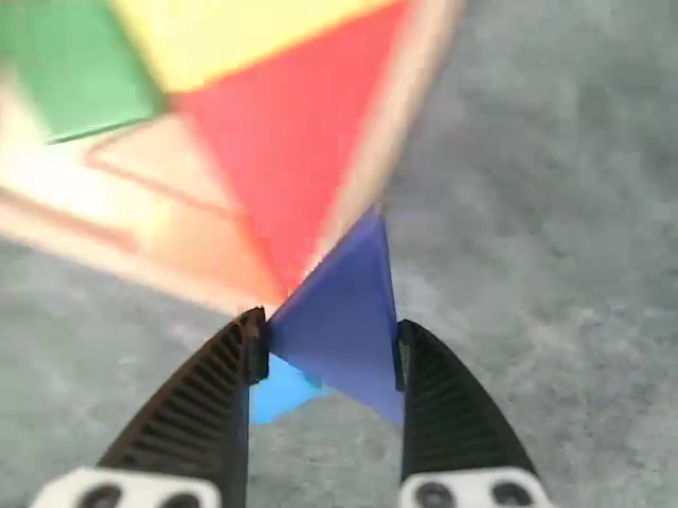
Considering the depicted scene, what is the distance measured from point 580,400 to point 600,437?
0.02m

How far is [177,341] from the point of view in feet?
0.57

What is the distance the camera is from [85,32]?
0.13 metres

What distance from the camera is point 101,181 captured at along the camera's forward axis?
15.0cm

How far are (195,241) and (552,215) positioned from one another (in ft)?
0.37

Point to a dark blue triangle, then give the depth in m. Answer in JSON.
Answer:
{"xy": [341, 307], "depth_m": 0.115}

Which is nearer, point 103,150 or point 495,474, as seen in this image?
point 495,474

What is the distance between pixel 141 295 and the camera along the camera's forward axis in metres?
0.17

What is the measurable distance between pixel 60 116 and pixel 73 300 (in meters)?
0.07

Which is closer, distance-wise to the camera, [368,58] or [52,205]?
[368,58]

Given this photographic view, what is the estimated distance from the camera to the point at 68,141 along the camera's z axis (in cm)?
14.4

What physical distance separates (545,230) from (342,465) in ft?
0.40

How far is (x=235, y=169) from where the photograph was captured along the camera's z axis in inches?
5.48

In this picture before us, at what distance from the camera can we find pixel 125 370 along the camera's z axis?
0.594 ft

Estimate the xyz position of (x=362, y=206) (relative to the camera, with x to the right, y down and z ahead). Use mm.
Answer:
(9, -12, 145)

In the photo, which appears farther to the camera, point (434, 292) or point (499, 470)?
point (434, 292)

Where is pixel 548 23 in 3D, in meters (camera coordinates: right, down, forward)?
(0.058, -0.061, 0.131)

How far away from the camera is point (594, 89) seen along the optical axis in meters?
0.14
